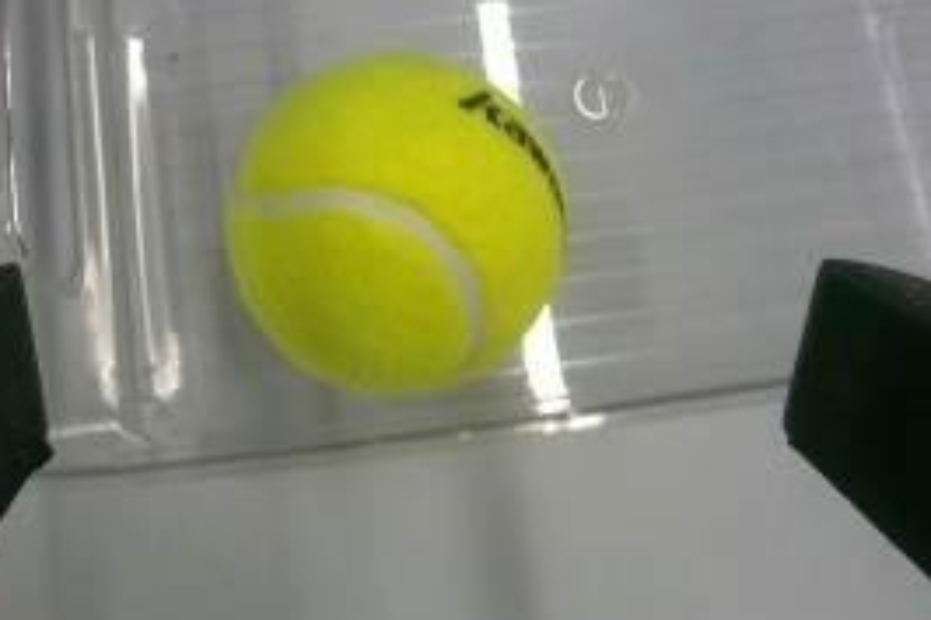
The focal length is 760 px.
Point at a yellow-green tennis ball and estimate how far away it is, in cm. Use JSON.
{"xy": [393, 208], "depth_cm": 12.2}
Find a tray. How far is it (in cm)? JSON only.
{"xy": [775, 50], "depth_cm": 20.2}
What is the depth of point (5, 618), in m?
0.181
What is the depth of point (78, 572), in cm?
18.3
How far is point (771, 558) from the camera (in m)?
0.181
